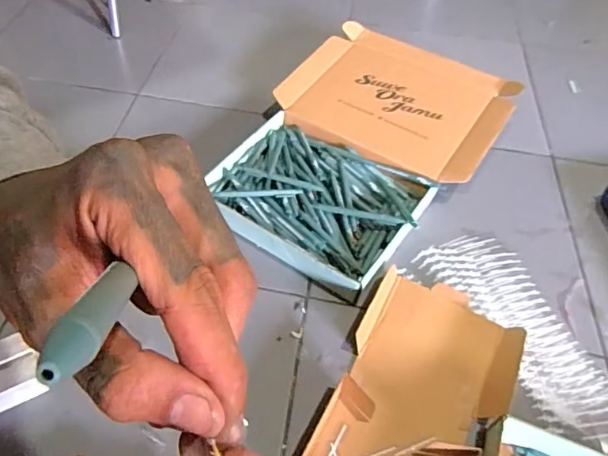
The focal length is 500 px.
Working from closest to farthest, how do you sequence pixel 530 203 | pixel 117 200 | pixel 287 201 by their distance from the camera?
pixel 117 200
pixel 287 201
pixel 530 203

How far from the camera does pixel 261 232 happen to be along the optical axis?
30.24 inches

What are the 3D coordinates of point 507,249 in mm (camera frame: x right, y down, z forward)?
(308, 32, 836)

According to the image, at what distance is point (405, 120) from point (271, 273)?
38.3 cm

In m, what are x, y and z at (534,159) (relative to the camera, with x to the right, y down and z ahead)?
(0.404, -0.125, 0.965)

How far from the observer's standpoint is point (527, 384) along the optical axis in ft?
2.285

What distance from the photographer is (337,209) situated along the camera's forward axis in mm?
802

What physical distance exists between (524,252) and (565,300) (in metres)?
0.090

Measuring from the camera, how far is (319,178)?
0.838 meters

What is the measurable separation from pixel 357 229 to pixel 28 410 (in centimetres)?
51.7

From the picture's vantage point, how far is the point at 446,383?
679 millimetres

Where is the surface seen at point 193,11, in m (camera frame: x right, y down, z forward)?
(-0.276, -0.533, 1.196)

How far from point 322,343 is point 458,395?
0.177m

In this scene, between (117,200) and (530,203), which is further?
(530,203)

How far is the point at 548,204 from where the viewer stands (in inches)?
35.39

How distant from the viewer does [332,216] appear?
31.46 inches

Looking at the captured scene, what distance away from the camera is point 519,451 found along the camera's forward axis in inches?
24.80

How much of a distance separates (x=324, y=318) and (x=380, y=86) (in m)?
0.473

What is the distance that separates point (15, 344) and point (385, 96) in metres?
0.731

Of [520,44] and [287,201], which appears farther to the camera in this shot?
[520,44]

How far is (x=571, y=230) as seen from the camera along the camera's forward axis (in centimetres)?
86.8

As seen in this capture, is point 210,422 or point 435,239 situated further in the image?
point 435,239

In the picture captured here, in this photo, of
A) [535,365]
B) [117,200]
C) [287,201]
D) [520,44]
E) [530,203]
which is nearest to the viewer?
[117,200]
